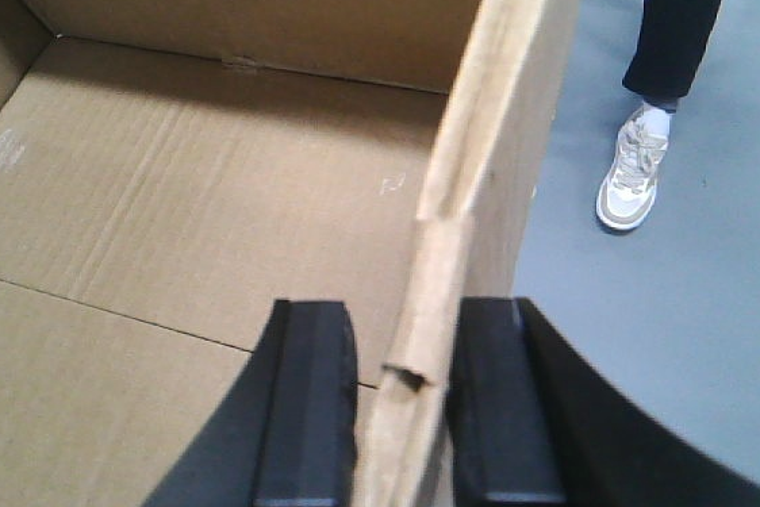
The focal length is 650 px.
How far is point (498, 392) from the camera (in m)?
0.088
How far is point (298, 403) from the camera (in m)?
0.085
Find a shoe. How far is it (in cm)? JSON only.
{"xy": [628, 192], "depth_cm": 104.0}
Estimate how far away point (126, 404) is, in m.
0.291
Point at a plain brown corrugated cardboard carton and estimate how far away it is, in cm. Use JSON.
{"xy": [284, 93], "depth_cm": 35.3}
